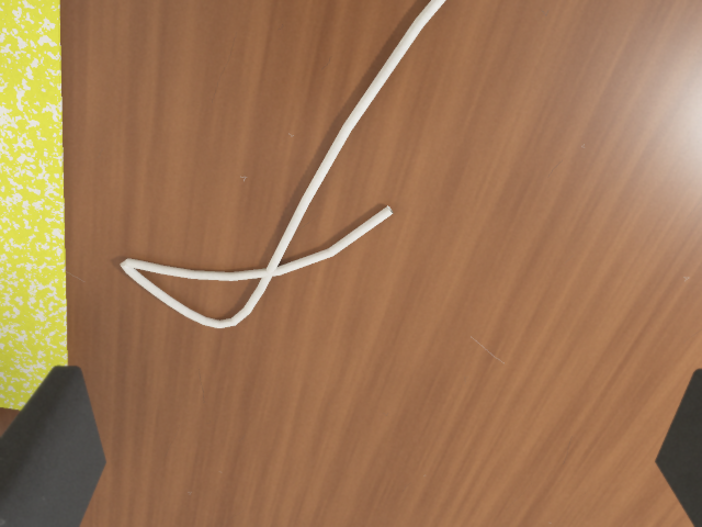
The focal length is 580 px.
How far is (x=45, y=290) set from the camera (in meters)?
0.21

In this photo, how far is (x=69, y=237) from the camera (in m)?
0.20

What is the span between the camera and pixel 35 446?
71mm

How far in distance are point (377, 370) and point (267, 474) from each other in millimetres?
80

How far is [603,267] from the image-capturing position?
0.21m

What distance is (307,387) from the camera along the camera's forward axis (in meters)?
0.24

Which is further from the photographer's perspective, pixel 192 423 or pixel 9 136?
pixel 192 423

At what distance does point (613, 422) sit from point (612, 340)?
46 mm

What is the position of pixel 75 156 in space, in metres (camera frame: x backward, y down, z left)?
(-0.186, -0.034, 0.088)

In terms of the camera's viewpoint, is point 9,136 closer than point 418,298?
Yes

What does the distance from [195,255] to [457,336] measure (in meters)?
0.10

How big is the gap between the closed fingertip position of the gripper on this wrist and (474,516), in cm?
22.5

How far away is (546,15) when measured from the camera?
166mm

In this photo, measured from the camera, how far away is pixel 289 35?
0.17 metres

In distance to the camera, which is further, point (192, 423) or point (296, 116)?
point (192, 423)

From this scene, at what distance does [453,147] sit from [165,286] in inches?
4.47

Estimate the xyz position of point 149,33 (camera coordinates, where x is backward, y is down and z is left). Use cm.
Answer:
(-16.7, -6.6, 5.8)

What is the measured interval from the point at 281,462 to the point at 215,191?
5.28 inches

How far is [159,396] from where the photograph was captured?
241mm

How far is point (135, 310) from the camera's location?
0.714 ft

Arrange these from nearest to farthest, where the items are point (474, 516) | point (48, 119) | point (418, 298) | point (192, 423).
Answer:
point (48, 119) < point (418, 298) < point (192, 423) < point (474, 516)

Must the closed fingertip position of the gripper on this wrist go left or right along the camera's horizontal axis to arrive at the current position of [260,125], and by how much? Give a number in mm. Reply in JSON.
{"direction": "left", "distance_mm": 34}

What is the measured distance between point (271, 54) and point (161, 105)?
38 mm

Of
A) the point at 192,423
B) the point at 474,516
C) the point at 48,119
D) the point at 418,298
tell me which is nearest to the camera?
the point at 48,119

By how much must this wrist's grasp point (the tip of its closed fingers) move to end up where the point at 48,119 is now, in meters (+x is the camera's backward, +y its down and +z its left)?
(-0.088, -0.068, 0.099)

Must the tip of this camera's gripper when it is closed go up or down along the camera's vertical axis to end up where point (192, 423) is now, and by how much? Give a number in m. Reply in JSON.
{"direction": "down", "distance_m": 0.044}

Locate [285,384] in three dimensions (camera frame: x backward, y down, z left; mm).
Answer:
(-238, 50, 27)
